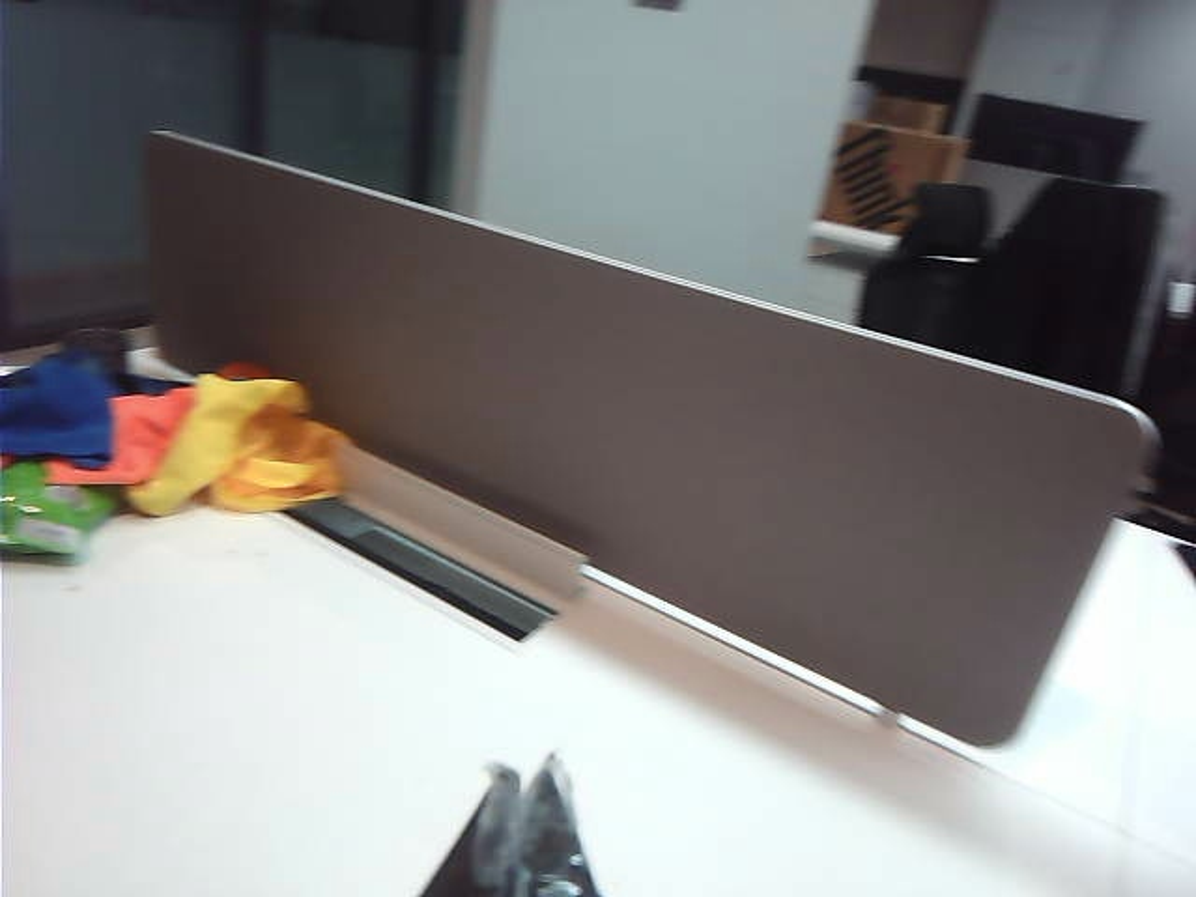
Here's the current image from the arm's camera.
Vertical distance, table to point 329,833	0.00 meters
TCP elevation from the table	0.44 meters
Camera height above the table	0.52 meters
